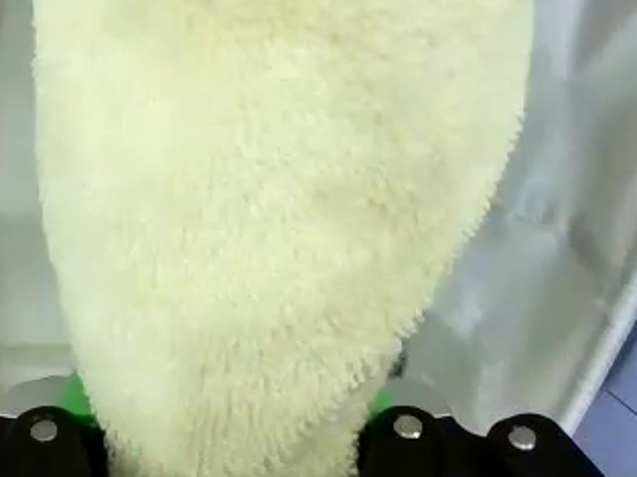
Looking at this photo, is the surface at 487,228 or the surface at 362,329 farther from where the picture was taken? surface at 487,228
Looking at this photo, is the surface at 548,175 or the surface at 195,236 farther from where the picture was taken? surface at 548,175
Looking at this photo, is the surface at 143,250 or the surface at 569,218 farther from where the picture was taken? surface at 569,218
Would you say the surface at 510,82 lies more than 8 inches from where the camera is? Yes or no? no
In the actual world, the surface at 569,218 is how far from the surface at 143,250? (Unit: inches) 7.9
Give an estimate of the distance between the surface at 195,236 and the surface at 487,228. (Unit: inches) 8.8
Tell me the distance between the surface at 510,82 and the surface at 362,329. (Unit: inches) 1.6
